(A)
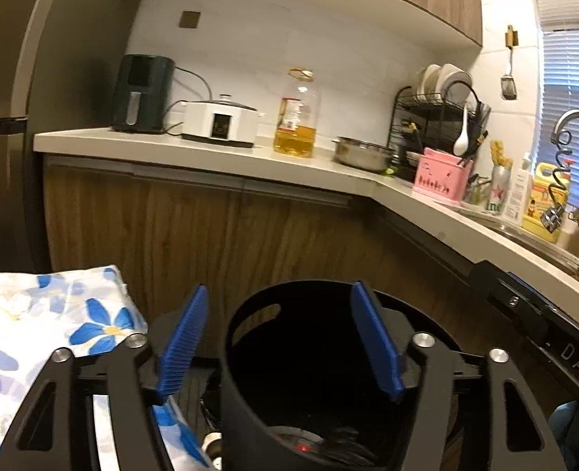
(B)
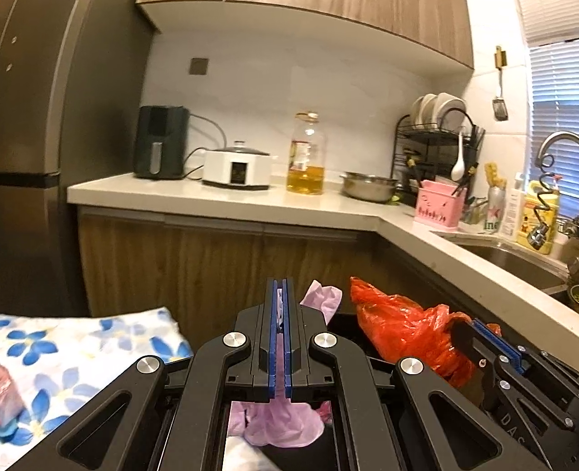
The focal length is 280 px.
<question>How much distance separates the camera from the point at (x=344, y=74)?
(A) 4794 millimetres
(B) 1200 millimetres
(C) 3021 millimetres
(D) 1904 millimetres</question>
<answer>(B)</answer>
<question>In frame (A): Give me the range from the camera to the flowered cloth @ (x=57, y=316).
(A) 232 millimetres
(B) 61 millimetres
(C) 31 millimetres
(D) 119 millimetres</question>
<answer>(A)</answer>
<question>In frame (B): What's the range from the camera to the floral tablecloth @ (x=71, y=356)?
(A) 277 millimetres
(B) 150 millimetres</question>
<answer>(A)</answer>
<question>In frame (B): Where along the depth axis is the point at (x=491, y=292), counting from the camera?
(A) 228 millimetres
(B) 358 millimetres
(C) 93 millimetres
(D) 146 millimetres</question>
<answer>(B)</answer>
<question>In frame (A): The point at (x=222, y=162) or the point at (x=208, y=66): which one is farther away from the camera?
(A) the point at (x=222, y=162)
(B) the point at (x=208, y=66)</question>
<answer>(B)</answer>
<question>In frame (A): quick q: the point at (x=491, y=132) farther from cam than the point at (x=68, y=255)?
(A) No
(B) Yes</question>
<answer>(B)</answer>
